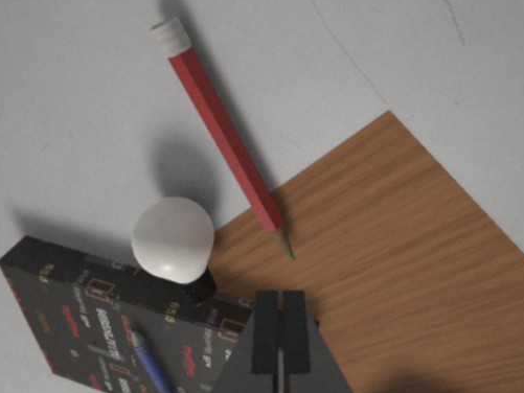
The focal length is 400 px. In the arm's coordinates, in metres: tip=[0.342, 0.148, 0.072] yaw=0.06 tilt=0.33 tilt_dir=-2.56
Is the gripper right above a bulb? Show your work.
Bulb: pixel (177, 246)
Spot straight below the gripper: (328, 153)
Gap right in the image: about -0.057 m
Gap up in the image: about -0.038 m
Image right, in the arm's axes = (cos(yaw), sin(yaw)) = (cos(0.06), sin(0.06)) = (0.998, 0.060)
Image up, in the arm's axes = (-sin(yaw), cos(yaw)) = (-0.060, 0.998)
Move = gap right * image right + gap up * image up = -0.057 * (0.998, 0.060) + (-0.038) * (-0.060, 0.998) = (-0.055, -0.041) m
New position = tip + move = (0.342, 0.148) + (-0.055, -0.041) = (0.287, 0.107) m
Length of the move = sqrt((-0.055)^2 + (-0.041)^2) = 0.069 m
Lined up (within 0.02 m)? 0.069 >= 0.02, so no
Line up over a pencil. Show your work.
Pencil: pixel (220, 126)
Spot straight below the gripper: (328, 153)
Gap right in the image: about -0.041 m
Gap up in the image: about 0.012 m
Image right, in the arm's axes = (cos(yaw), sin(yaw)) = (cos(0.06), sin(0.06)) = (0.998, 0.060)
Image up, in the arm's axes = (-sin(yaw), cos(yaw)) = (-0.060, 0.998)
Move = gap right * image right + gap up * image up = -0.041 * (0.998, 0.060) + 0.012 * (-0.060, 0.998) = (-0.042, 0.010) m
New position = tip + move = (0.342, 0.148) + (-0.042, 0.010) = (0.300, 0.158) m
Length of the move = sqrt((-0.042)^2 + 0.010^2) = 0.043 m
Lined up to begin with (within 0.02 m)? 0.043 >= 0.02, so no
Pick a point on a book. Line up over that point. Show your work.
Book: pixel (101, 311)
Spot straight below the gripper: (328, 153)
Gap right in the image: about -0.124 m
Gap up in the image: about -0.121 m
Image right, in the arm's axes = (cos(yaw), sin(yaw)) = (cos(0.06), sin(0.06)) = (0.998, 0.060)
Image up, in the arm's axes = (-sin(yaw), cos(yaw)) = (-0.060, 0.998)
Move = gap right * image right + gap up * image up = -0.124 * (0.998, 0.060) + (-0.121) * (-0.060, 0.998) = (-0.116, -0.128) m
New position = tip + move = (0.342, 0.148) + (-0.116, -0.128) = (0.226, 0.020) m
Length of the move = sqrt((-0.116)^2 + (-0.128)^2) = 0.173 m
Lined up to begin with (within 0.02 m)? 0.173 >= 0.02, so no
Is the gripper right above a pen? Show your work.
Pen: pixel (152, 364)
Spot straight below the gripper: (328, 153)
Gap right in the image: about -0.093 m
Gap up in the image: about -0.152 m
Image right, in the arm's axes = (cos(yaw), sin(yaw)) = (cos(0.06), sin(0.06)) = (0.998, 0.060)
Image up, in the arm's axes = (-sin(yaw), cos(yaw)) = (-0.060, 0.998)
Move = gap right * image right + gap up * image up = -0.093 * (0.998, 0.060) + (-0.152) * (-0.060, 0.998) = (-0.084, -0.157) m
New position = tip + move = (0.342, 0.148) + (-0.084, -0.157) = (0.258, -0.009) m
Length of the move = sqrt((-0.084)^2 + (-0.157)^2) = 0.178 m
Lined up (within 0.02 m)? 0.178 >= 0.02, so no
